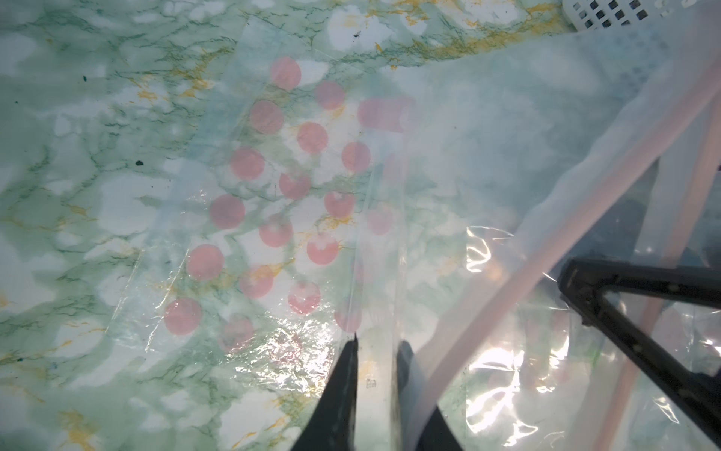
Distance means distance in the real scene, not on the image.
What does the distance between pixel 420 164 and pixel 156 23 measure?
0.250 m

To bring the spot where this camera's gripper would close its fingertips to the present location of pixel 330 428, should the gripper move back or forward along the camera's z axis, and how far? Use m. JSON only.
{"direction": "back", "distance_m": 0.035}

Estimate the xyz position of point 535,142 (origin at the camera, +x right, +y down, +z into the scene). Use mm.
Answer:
(169, -68, 262)

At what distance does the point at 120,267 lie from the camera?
195 millimetres

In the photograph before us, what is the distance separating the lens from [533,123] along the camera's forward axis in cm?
26.3

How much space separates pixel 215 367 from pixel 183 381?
2.4 cm

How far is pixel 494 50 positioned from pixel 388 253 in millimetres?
223

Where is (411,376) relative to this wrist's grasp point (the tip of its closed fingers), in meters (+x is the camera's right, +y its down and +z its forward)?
(0.015, 0.008, 0.001)

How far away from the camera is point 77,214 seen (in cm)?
19.2

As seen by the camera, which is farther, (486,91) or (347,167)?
(486,91)

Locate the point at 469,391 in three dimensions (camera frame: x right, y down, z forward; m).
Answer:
(0.090, 0.156, 0.233)

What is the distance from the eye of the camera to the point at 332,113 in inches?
9.02

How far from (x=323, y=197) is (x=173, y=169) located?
0.400 ft

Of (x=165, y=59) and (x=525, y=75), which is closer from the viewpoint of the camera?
(x=165, y=59)

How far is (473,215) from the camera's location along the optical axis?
24.6 centimetres

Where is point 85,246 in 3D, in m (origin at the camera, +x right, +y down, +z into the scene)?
(-0.219, 0.024, 0.192)

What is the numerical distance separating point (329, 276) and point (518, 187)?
0.203 metres

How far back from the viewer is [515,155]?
0.258 metres

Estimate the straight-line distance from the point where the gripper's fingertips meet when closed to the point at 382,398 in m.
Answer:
0.164

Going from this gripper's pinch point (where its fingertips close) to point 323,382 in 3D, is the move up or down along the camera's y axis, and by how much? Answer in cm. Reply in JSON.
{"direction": "down", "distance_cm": 8.5}

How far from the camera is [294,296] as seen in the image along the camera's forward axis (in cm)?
21.5

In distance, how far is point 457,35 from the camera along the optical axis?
0.836 ft

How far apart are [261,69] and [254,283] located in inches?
6.84

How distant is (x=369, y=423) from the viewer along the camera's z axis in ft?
0.721
